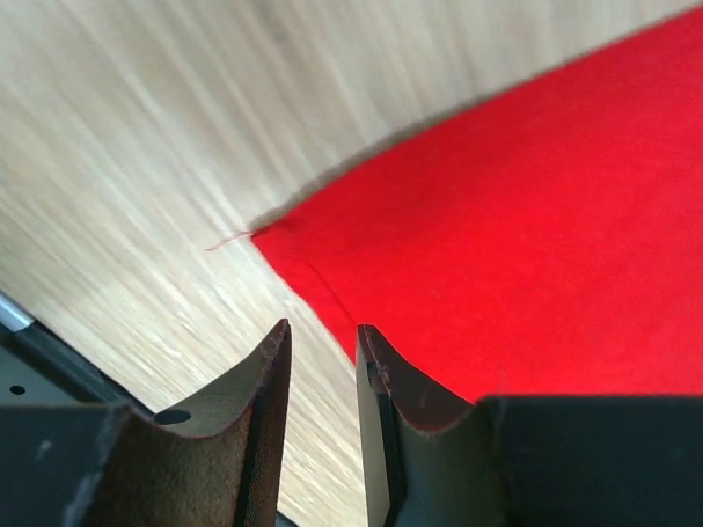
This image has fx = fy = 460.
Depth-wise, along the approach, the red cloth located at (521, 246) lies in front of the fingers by 69 mm.
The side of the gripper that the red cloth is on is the right.
